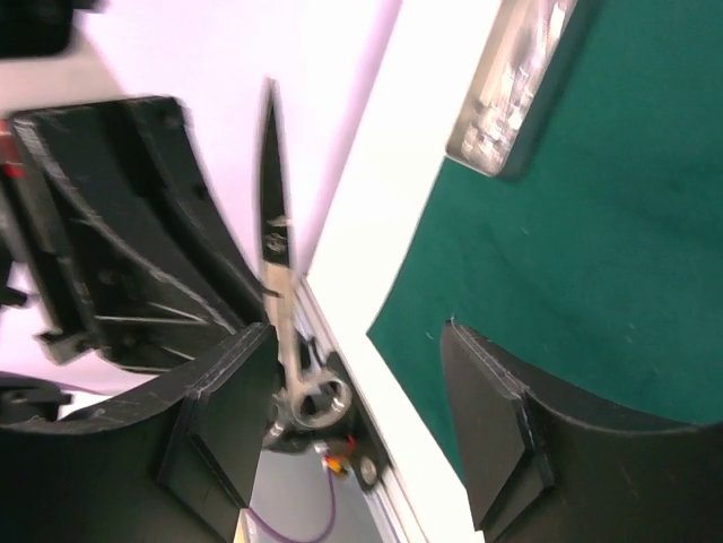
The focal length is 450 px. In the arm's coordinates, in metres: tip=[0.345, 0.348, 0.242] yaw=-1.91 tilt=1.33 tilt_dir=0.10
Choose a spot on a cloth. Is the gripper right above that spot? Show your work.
Cloth: at (583, 263)
Going straight down, the gripper lands at: (694, 342)
Error right in the picture ≈ -0.066 m
Error up in the picture ≈ 0.061 m
Picture right, in the arm's axes = (cos(yaw), sin(yaw)) = (cos(-1.91), sin(-1.91)) = (-0.333, -0.943)
Picture up, in the arm's axes = (-sin(yaw), cos(yaw)) = (0.943, -0.333)
Move = error right × picture right + error up × picture up = -0.066 × (-0.333, -0.943) + 0.061 × (0.943, -0.333) = (0.080, 0.042) m
Goal = tip + move = (0.345, 0.348) + (0.080, 0.042) = (0.425, 0.390) m
Distance to move = √(0.080² + 0.042²) = 0.090 m
Lined up (within 0.02 m)? 0.090 ≥ 0.02, so no
